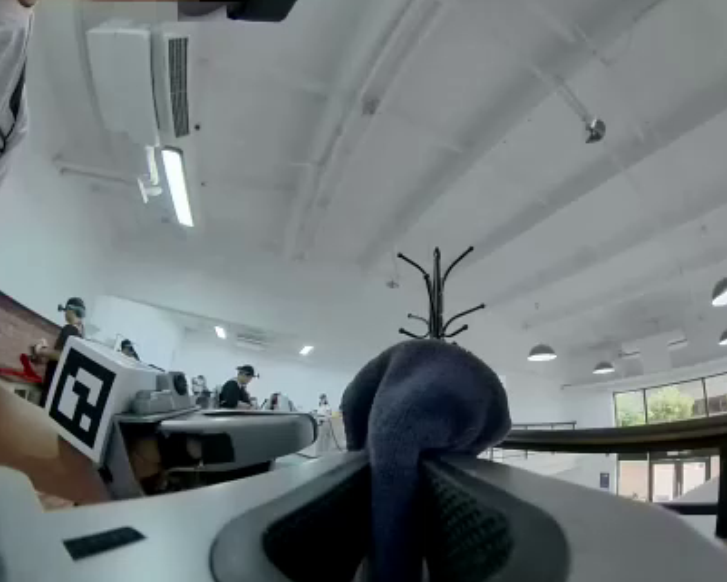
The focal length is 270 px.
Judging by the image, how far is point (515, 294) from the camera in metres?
5.593

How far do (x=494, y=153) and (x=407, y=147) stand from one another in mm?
1190

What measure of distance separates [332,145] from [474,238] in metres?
2.934

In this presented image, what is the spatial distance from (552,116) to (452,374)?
4.119 metres

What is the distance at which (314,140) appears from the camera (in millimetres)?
3388

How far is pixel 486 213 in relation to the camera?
4.215 metres

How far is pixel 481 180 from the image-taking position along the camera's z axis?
12.202ft

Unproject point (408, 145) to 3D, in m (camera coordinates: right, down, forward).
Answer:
(0.574, -1.960, 3.448)

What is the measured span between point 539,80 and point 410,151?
1.838 m

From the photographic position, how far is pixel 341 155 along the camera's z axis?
3475 millimetres

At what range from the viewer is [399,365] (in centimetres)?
10.7

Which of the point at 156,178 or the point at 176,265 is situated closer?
the point at 156,178

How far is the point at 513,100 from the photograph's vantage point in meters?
2.686

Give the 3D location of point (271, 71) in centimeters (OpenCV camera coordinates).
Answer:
(-108.4, -247.8, 264.1)

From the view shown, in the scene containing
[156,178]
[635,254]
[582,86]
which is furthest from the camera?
[635,254]

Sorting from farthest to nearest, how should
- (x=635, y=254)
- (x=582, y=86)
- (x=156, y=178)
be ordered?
1. (x=635, y=254)
2. (x=156, y=178)
3. (x=582, y=86)

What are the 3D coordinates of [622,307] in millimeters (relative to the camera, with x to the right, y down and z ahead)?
(6407, 282, 5080)

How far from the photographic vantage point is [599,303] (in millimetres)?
5158

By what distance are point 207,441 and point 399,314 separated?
6062 mm

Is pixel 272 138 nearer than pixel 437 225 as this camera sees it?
Yes

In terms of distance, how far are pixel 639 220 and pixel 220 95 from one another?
6708 mm

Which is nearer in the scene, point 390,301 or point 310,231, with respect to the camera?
point 310,231

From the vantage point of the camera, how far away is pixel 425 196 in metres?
4.110
